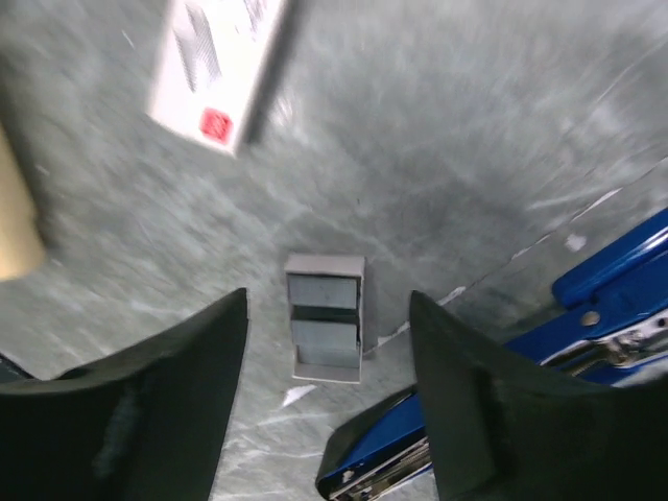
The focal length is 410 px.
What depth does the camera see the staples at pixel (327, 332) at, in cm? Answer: around 16.3 cm
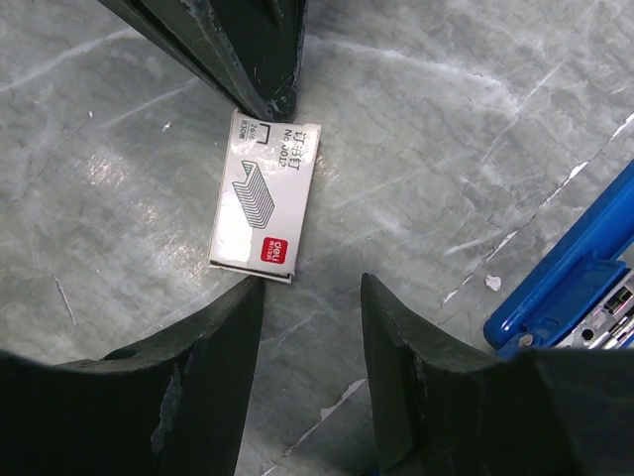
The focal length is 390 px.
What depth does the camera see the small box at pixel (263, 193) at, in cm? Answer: around 14.4 cm
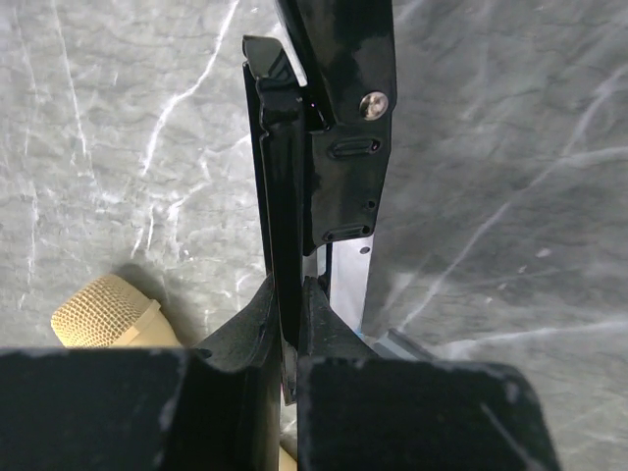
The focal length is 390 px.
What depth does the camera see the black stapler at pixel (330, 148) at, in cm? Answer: around 8.4 cm
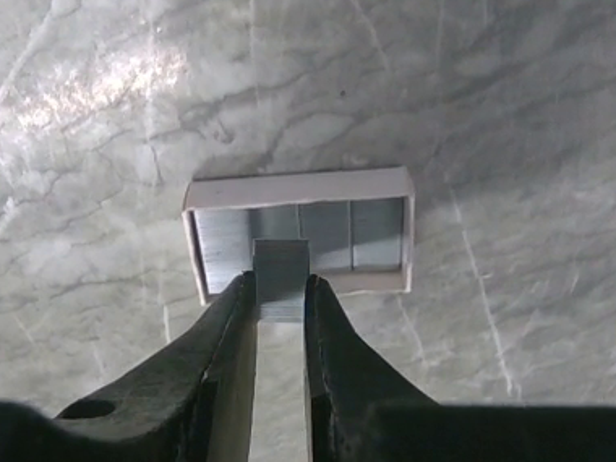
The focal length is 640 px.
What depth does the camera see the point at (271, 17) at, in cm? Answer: around 13.5 cm
